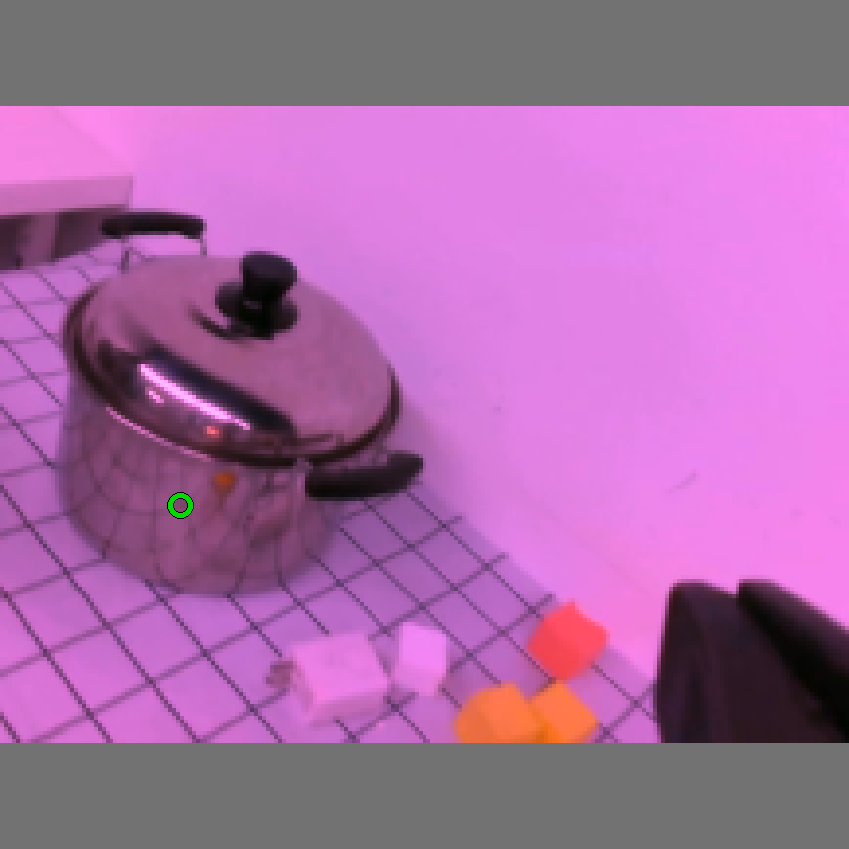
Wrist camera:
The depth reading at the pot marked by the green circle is 547 millimeters.
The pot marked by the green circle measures 214 millimeters across.
